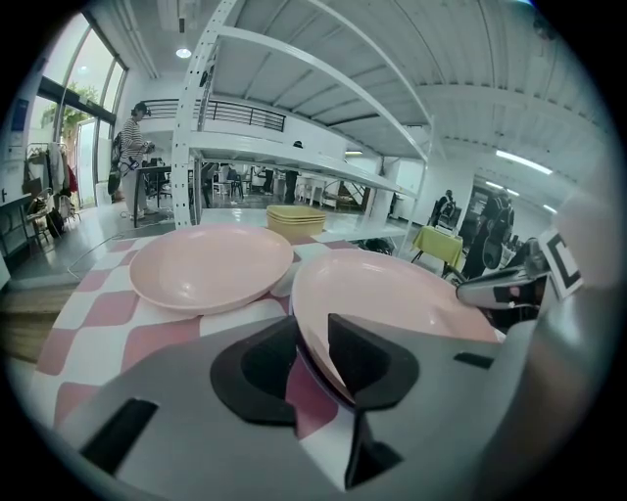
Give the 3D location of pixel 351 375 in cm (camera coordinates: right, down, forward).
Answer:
(2.6, 8.3, 7.4)

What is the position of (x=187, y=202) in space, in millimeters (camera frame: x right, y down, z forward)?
(-384, -136, 373)

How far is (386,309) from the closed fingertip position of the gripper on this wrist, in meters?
0.12

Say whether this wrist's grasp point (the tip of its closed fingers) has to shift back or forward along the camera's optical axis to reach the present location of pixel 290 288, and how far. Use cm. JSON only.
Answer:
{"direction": "forward", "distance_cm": 9.6}

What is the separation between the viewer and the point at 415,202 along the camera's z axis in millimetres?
1420

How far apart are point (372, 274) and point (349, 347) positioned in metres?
0.17

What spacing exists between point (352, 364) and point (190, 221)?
1.825 feet

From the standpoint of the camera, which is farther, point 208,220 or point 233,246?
point 208,220

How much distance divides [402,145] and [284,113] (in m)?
1.03

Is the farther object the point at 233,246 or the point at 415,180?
the point at 415,180

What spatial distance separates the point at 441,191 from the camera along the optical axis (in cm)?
369.6

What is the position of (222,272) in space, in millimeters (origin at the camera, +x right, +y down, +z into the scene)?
(-136, 42, 208)

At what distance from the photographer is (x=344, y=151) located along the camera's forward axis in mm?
3537

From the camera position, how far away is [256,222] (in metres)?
0.77

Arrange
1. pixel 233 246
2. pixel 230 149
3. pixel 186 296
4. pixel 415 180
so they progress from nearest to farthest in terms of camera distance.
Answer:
pixel 186 296 → pixel 233 246 → pixel 230 149 → pixel 415 180

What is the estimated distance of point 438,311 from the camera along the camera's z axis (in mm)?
167

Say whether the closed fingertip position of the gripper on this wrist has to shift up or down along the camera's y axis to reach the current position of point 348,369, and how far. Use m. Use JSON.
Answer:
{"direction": "down", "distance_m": 0.027}

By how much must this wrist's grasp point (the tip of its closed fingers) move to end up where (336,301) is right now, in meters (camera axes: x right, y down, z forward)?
(0.023, 0.015, 0.060)

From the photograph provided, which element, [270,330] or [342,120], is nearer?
[270,330]

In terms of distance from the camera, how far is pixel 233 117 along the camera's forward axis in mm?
3850

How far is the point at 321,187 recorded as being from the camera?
13.293ft

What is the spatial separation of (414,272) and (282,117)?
7.44m

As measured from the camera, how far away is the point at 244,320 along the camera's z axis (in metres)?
0.14

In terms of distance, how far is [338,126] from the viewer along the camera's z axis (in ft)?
3.40

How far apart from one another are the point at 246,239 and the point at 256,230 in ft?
0.10

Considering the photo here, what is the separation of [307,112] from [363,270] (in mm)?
1224

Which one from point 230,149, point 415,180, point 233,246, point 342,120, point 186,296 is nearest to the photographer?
point 186,296
